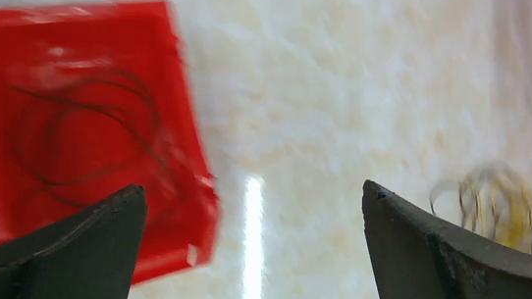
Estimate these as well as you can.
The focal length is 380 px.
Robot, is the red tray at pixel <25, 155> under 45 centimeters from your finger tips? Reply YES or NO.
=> YES.
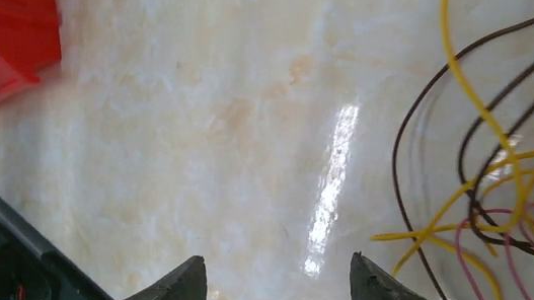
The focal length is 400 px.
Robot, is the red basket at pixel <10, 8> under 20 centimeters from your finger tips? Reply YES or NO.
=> NO.
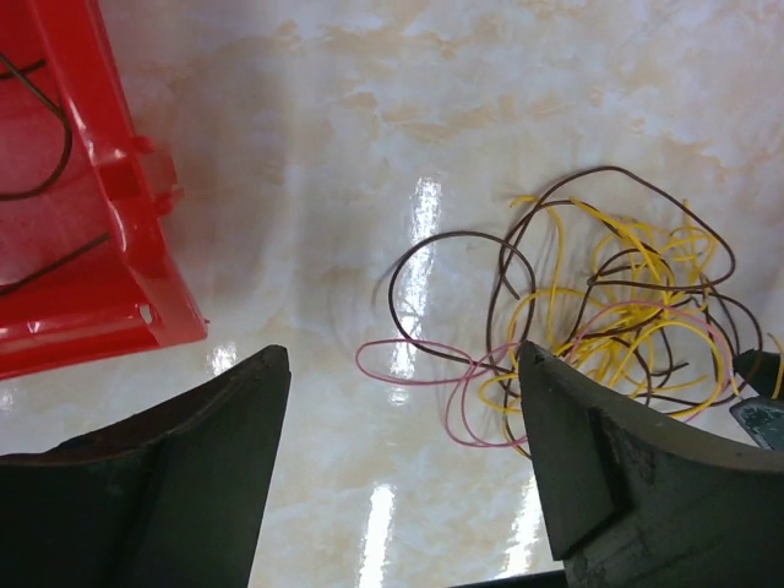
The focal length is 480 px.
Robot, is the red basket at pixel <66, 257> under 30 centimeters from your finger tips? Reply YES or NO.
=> YES.
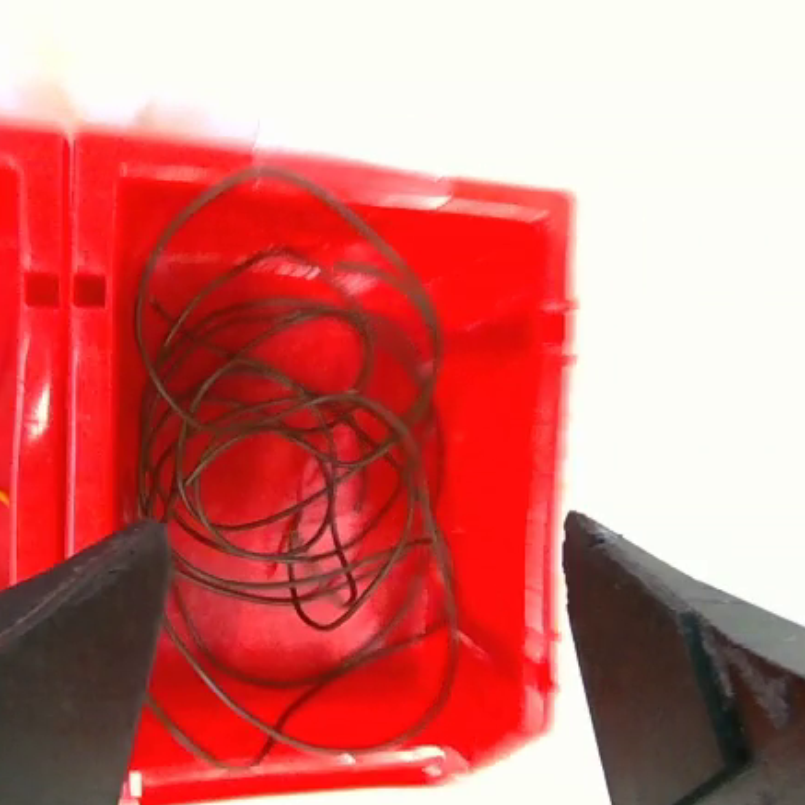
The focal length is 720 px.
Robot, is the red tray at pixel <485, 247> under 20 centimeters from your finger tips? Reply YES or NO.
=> YES.
